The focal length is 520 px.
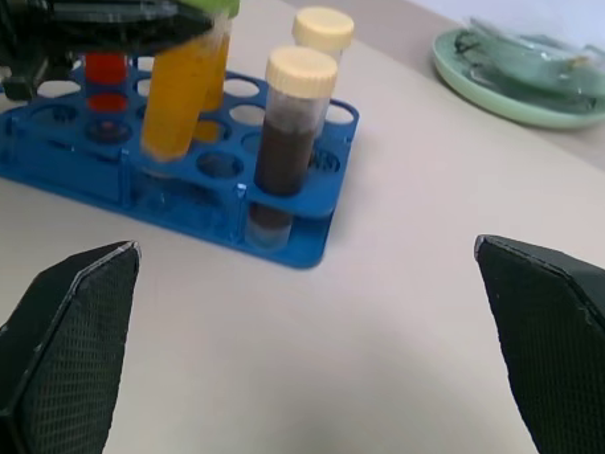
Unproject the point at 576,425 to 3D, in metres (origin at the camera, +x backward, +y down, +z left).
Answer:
(-0.074, 0.027, -0.037)

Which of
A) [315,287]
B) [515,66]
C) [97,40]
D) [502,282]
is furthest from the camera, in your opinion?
[515,66]

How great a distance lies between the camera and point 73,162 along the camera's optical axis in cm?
29.1

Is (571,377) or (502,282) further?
(502,282)

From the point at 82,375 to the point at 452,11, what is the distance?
725 mm

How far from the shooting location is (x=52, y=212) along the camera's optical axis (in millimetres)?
306

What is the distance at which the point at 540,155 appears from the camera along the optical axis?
1.546ft

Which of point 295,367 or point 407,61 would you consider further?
point 407,61

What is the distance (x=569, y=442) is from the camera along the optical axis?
2.97 inches

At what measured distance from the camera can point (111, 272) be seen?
0.085 meters

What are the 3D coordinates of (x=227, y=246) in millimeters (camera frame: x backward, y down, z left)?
(-308, 12, 45)

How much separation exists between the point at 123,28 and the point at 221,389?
0.170 meters

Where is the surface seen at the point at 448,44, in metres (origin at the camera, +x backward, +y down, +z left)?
(-0.587, -0.201, -0.159)

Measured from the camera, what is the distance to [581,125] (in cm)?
50.3

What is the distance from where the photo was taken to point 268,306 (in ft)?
0.950

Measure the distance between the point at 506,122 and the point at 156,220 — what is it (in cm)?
35.6

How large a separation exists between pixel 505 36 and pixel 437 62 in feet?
0.214

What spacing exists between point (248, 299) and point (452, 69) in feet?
1.152

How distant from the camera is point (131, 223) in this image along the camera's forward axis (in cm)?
31.2

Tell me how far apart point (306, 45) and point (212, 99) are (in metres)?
0.074

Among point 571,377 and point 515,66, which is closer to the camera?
point 571,377

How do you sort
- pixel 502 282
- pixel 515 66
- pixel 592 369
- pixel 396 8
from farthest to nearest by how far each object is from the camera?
pixel 396 8 > pixel 515 66 > pixel 502 282 > pixel 592 369

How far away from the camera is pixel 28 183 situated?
0.311 meters
